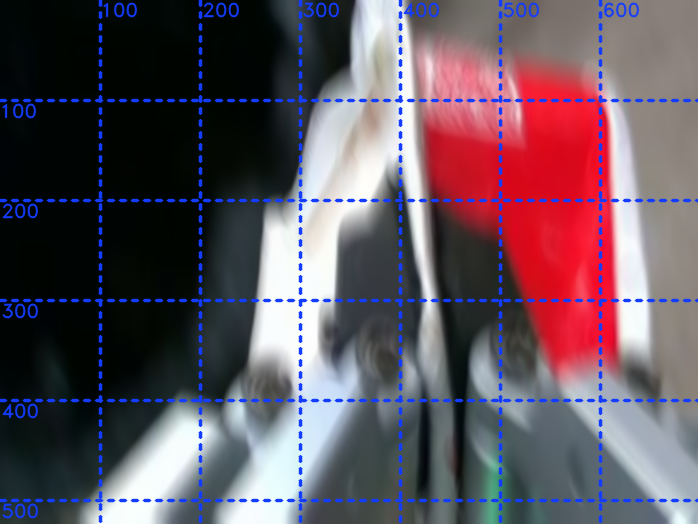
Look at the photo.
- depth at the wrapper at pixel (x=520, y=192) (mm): 156
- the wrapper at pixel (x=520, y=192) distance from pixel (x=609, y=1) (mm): 694
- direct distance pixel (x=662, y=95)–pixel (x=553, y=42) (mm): 199
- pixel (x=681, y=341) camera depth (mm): 410
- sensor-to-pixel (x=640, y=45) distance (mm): 638
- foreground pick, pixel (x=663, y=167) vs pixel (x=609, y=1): pixel (x=663, y=167)
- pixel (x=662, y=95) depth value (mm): 572
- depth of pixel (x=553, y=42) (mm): 740
